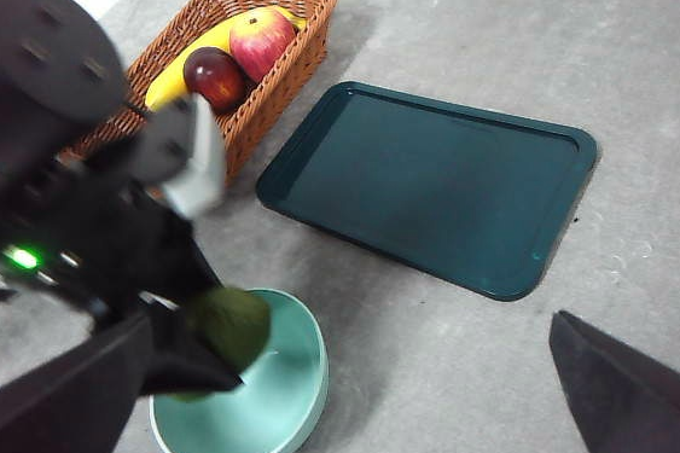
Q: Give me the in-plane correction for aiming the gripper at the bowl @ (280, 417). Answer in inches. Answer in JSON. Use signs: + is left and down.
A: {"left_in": 1.9, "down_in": 7.9}
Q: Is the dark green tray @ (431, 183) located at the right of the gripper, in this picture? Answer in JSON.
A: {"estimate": true}
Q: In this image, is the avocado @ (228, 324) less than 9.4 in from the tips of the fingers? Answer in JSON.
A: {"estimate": true}
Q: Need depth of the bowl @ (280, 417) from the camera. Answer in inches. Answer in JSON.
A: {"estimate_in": 14.6}
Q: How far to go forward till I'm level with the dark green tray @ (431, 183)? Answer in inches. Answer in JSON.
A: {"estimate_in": 12.9}
